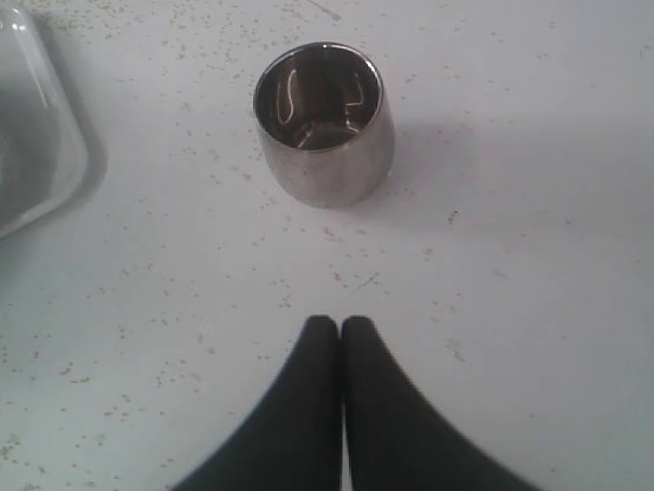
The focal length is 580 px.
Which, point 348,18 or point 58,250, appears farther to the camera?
point 348,18

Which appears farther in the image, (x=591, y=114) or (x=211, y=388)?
(x=591, y=114)

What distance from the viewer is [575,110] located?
1.256 feet

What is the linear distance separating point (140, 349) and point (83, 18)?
28.8 centimetres

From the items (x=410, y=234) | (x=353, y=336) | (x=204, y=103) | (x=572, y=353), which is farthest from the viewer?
(x=204, y=103)

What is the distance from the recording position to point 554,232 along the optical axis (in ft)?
1.148

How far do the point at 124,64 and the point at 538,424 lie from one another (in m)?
0.377

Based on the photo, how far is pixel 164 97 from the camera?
0.427 metres

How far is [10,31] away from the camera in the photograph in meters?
0.464

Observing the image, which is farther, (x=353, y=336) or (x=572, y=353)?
(x=572, y=353)

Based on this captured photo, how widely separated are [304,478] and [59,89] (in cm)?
43.5

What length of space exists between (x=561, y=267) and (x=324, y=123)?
0.172 metres

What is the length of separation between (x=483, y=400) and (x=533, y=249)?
95mm

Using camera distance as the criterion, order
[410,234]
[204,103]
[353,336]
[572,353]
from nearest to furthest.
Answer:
[353,336] < [572,353] < [410,234] < [204,103]

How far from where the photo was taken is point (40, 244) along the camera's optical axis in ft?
1.269

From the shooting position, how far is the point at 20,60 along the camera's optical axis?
0.450m

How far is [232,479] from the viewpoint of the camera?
6.5cm

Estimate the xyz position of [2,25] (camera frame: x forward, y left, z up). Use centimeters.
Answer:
(46.6, 25.9, 17.6)

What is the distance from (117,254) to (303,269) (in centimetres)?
12.2

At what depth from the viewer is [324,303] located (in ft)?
1.142

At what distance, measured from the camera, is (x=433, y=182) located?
37.3 cm

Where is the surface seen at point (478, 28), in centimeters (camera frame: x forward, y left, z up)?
(42.0, -11.0, 15.7)

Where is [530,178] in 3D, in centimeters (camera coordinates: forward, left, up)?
(36.6, -12.8, 4.3)
